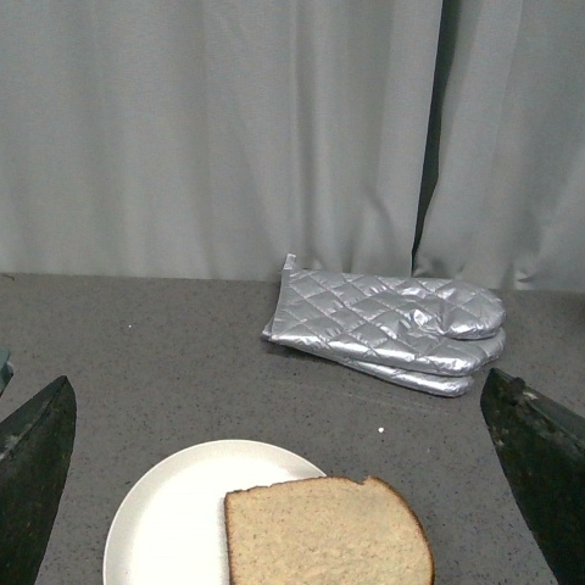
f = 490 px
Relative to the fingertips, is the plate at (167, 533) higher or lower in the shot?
In the shot, the plate at (167, 533) appears lower than the fingertips.
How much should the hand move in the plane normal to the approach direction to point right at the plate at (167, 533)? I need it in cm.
The gripper should go 5.5 cm to the left and 26.7 cm down.
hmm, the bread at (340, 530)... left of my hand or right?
From what I can see, right.
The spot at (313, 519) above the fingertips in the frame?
No.
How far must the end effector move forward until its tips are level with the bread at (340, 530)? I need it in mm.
Around 136 mm forward.
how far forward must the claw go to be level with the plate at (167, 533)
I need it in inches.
Something like 5.9 in.
